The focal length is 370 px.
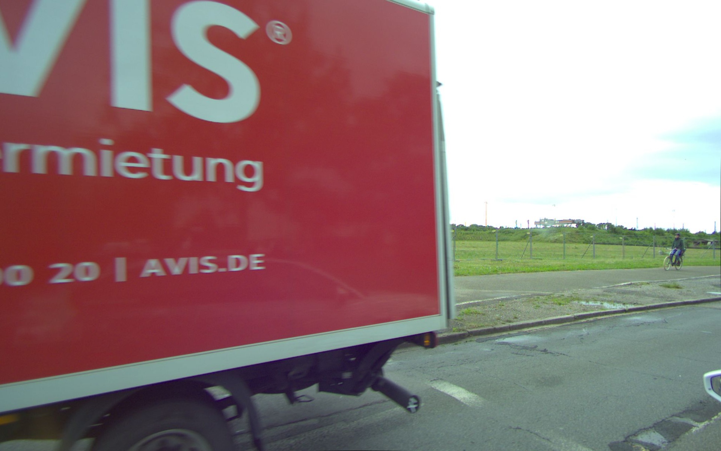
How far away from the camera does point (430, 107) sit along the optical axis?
8.40ft

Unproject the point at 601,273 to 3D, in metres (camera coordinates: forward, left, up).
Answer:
(15.46, -9.95, -1.80)

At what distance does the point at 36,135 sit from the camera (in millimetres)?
1529

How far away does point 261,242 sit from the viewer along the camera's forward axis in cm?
196

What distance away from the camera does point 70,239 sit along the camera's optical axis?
1565 millimetres

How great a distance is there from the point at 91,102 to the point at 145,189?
41 centimetres

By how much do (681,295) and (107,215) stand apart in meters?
13.6

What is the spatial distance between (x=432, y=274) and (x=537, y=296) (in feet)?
26.5

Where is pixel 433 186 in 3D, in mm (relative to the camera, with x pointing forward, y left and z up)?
(2549, -481, 277)

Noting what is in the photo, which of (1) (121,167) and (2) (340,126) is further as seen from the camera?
(2) (340,126)

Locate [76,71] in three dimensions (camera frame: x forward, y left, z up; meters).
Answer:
(1.61, 1.25, 0.66)

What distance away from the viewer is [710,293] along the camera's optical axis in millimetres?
11263

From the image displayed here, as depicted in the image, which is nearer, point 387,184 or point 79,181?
point 79,181

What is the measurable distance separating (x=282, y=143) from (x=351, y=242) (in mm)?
670

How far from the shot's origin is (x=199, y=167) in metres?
1.82

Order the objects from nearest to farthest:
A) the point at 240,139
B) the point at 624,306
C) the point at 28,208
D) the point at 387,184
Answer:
1. the point at 28,208
2. the point at 240,139
3. the point at 387,184
4. the point at 624,306

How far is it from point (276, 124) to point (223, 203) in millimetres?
498

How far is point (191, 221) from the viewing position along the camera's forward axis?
5.93ft

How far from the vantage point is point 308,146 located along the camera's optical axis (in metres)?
2.11

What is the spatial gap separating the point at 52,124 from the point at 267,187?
0.93m

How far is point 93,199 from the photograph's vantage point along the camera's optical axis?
164 centimetres

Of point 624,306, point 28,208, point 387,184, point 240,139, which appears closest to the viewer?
point 28,208

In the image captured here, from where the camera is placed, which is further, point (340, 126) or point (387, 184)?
point (387, 184)
